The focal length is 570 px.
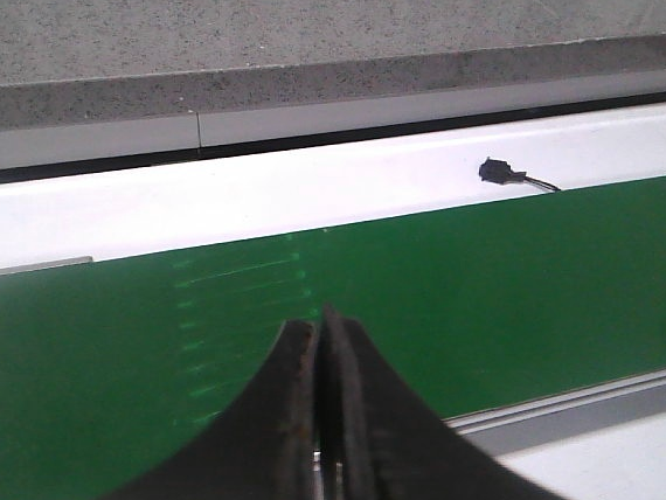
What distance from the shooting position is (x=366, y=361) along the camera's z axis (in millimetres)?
98

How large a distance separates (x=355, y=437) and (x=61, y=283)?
0.316 m

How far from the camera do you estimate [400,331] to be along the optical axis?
0.343 m

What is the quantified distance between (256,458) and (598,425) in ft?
1.223

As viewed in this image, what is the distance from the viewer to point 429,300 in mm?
359

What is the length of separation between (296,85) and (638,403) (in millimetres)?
357

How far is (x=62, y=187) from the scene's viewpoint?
497mm

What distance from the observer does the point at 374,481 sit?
0.067 metres

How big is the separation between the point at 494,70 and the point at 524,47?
32mm

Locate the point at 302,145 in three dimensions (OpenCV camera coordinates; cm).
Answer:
(-3.1, -10.4, 56.5)

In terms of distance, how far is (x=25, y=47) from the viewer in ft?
1.527

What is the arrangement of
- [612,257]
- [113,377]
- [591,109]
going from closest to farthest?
[113,377] → [612,257] → [591,109]

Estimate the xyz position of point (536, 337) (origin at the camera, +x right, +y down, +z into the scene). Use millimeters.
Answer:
(120, 51, 346)

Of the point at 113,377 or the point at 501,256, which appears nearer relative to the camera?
the point at 113,377

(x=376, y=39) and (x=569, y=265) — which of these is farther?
(x=376, y=39)

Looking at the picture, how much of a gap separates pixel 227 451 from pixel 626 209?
0.424 metres

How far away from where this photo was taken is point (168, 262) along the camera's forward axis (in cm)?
36.4

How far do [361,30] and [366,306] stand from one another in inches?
11.85

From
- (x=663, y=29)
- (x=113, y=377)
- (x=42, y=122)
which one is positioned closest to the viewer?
(x=113, y=377)

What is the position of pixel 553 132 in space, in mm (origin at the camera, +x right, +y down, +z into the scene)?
(233, -125, 611)

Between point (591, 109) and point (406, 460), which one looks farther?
point (591, 109)

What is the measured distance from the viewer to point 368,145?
0.573m

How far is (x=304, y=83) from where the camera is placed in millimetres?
502
